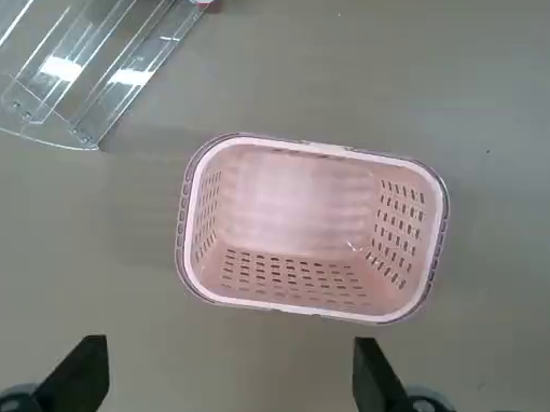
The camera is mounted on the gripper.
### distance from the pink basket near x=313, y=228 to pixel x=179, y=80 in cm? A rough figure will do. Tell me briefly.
distance from the pink basket near x=313, y=228 to pixel x=179, y=80 is roughly 30 centimetres

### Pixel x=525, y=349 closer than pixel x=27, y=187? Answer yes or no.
No.

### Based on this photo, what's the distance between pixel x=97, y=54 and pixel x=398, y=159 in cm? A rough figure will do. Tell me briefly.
The straight-line distance between pixel x=97, y=54 and pixel x=398, y=159 is 44 centimetres.

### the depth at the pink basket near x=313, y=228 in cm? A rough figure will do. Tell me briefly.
The camera sees the pink basket near x=313, y=228 at a depth of 65 centimetres.

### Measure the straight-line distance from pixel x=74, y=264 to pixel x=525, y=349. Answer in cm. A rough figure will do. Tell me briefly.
The straight-line distance between pixel x=74, y=264 and pixel x=525, y=349 is 75 centimetres.

